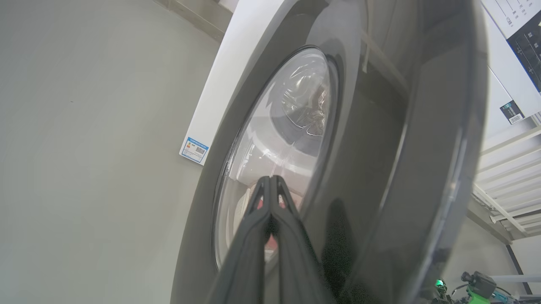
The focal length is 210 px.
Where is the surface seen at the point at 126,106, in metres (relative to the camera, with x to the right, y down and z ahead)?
(-0.541, -0.154, 0.768)

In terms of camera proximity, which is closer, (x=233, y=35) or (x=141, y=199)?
(x=233, y=35)

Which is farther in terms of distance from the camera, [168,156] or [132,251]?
[168,156]

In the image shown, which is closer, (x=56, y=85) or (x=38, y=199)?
(x=38, y=199)

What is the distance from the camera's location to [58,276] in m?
0.440

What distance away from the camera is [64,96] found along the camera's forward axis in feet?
2.155

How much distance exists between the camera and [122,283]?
0.497 m

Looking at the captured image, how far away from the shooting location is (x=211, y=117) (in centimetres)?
54.2

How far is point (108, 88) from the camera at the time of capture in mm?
763

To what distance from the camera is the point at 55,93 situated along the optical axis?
2.119 ft

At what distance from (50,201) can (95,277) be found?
0.228 meters

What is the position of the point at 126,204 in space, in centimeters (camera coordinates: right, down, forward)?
(-42.2, 17.2, 60.1)

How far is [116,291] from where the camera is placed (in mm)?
482

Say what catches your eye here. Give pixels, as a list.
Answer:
- blue sticker [194, 149]
- door [372, 148]

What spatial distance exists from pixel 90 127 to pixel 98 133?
0.031 metres

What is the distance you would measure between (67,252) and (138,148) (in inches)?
13.61

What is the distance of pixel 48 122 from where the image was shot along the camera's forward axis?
0.594 m

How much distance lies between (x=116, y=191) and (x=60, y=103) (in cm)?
35.2
